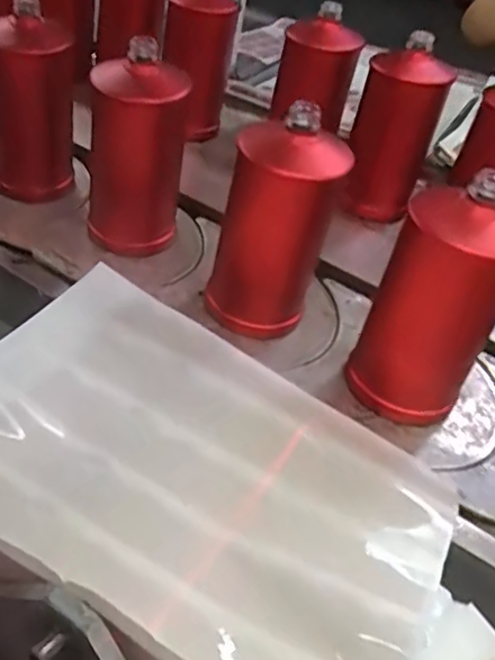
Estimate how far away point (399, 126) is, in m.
0.691
